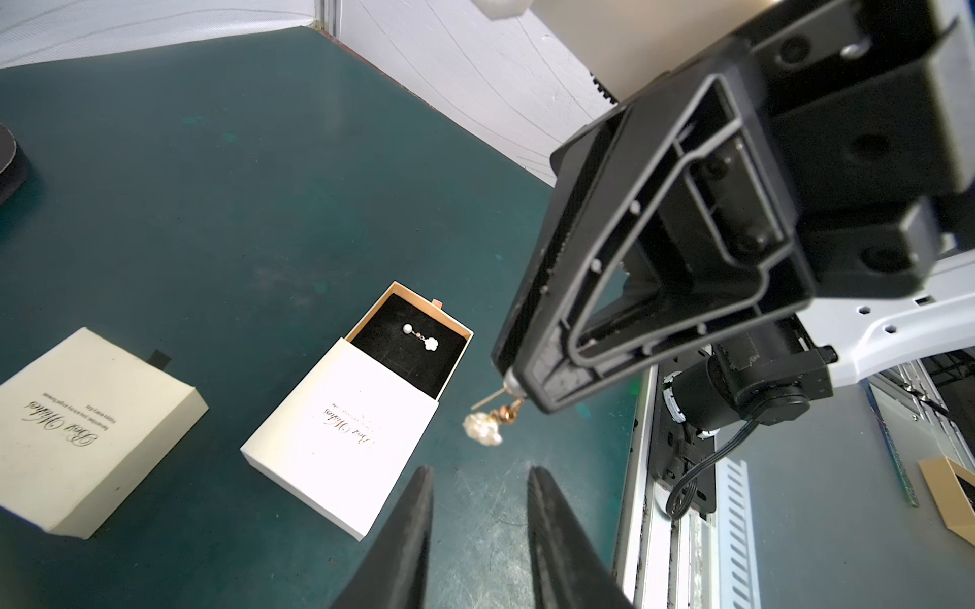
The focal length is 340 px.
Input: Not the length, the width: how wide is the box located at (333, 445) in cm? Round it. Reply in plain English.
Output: In reality, the box located at (333, 445) is 9 centimeters wide.
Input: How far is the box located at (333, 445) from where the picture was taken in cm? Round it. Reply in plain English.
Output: Along the camera's viewing axis, the box located at (333, 445) is 22 centimeters out.
